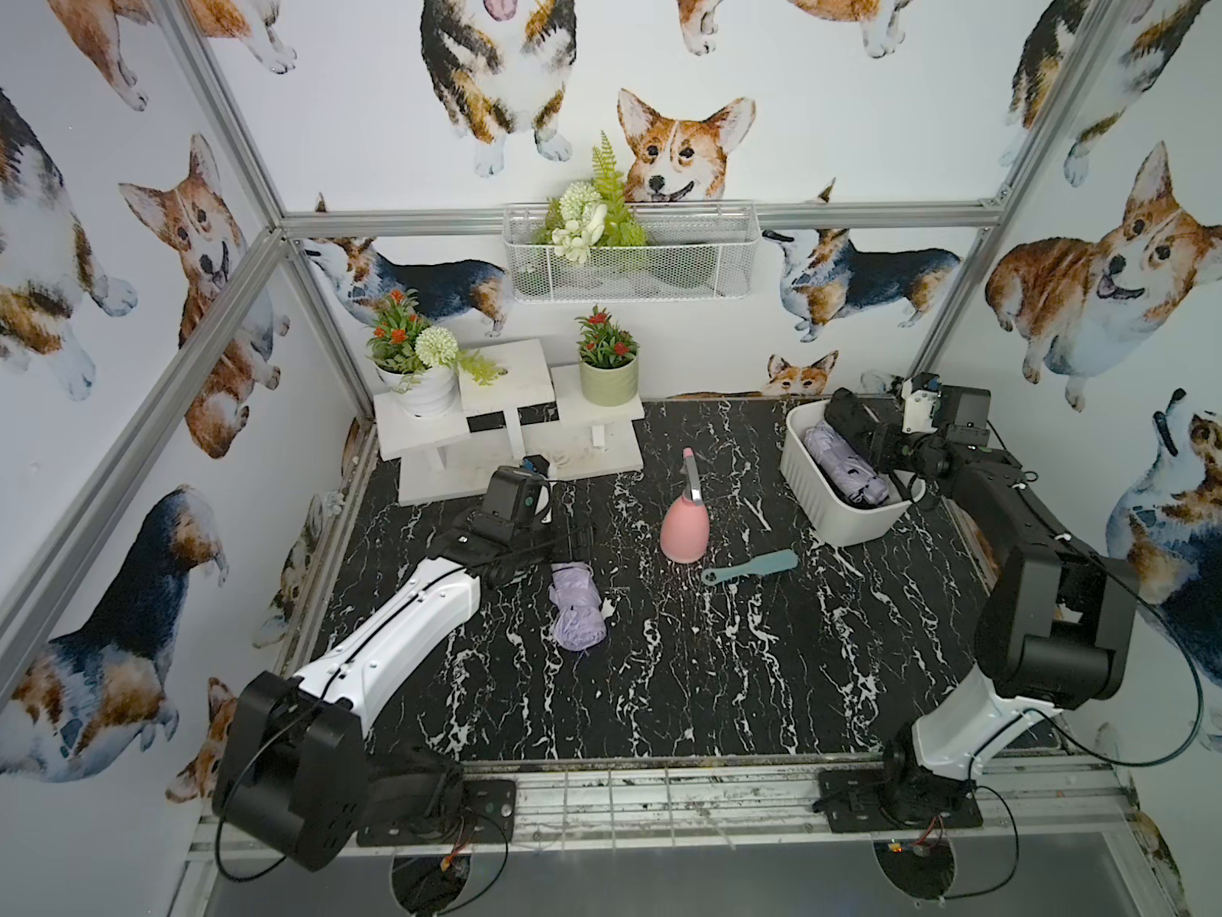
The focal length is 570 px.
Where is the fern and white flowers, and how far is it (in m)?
(585, 217), 0.807 m
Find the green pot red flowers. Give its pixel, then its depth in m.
(608, 357), 0.927 m
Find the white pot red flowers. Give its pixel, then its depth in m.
(418, 359), 0.897 m
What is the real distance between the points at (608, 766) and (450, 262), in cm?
86.2
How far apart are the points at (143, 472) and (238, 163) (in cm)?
49.7
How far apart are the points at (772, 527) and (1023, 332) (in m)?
0.53
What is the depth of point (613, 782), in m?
0.79
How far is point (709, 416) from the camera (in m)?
1.23
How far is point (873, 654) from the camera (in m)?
0.89
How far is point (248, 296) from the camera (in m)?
0.85
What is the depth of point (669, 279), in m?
0.98
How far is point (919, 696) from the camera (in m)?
0.85
